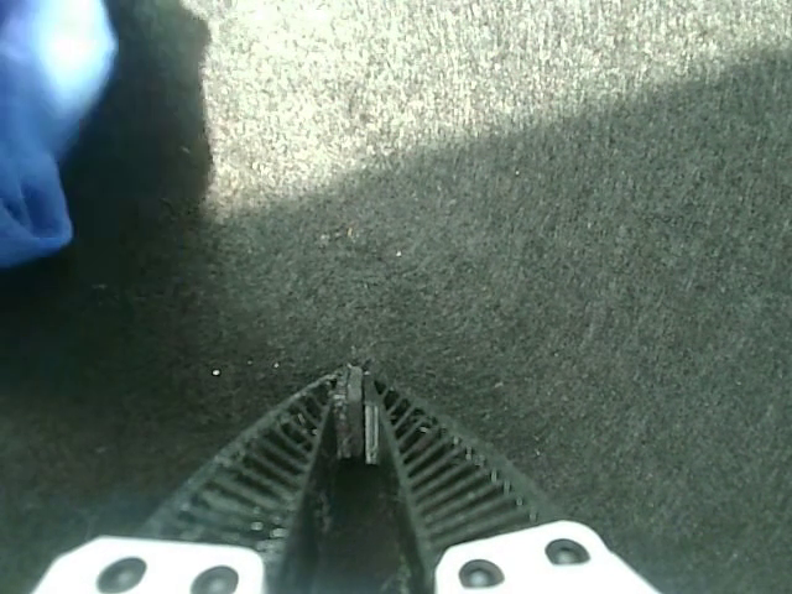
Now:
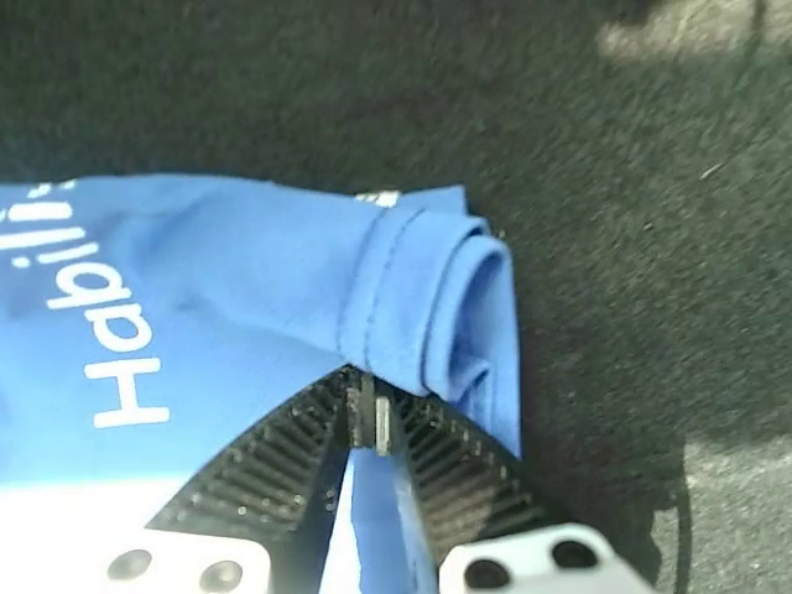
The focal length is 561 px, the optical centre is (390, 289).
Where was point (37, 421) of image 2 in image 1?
out of view
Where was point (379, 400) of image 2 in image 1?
moved
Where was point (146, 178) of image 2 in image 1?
out of view
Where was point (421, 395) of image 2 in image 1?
moved
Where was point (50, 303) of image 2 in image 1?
out of view
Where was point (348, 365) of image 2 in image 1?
moved
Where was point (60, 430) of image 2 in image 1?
out of view
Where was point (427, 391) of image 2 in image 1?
moved
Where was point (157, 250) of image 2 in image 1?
out of view
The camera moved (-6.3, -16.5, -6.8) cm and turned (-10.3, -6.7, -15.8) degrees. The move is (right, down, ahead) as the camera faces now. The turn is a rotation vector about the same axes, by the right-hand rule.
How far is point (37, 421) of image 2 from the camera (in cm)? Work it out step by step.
Same point in image 1: out of view, so can't triangulate
Depth by eye ≈ 14.6 cm
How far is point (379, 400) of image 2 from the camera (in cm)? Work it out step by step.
Same point in image 1: it moved, so can't triangulate
Depth by eye ≈ 12.3 cm
